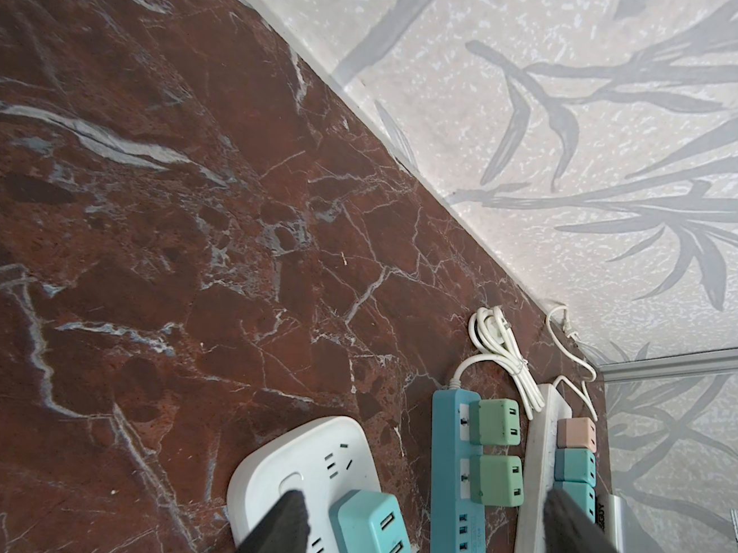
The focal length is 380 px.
Operator: Tell me how much farther the gripper must advance to line up with the white power strip near <321, 461>. In centimetres, please.
Robot: Estimated 12.8 centimeters.
Operator: Is the white power strip near <321, 461> on the gripper's right or left side?
Robot: Left, as far as I can tell.
Operator: which way to nudge the arm for the teal cube plug near <366, 513>, left or right
Robot: Confirmed: left.
Operator: If the gripper moves 20 centimeters in the direction it points, is it still short of the teal cube plug near <366, 513>, or not?
Robot: No
